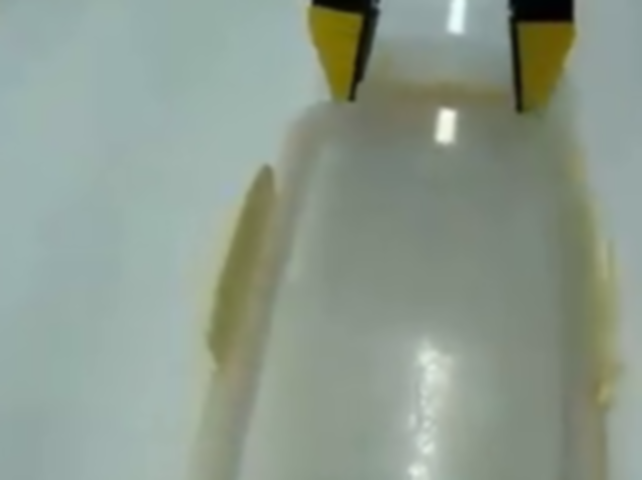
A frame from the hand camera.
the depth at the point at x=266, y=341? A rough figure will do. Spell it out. one hundred fifty-five millimetres
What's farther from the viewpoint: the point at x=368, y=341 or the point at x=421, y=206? the point at x=421, y=206
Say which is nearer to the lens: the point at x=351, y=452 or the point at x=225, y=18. the point at x=351, y=452
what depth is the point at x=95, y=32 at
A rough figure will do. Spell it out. three hundred twenty-eight millimetres
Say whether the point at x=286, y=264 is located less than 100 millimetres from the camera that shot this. no
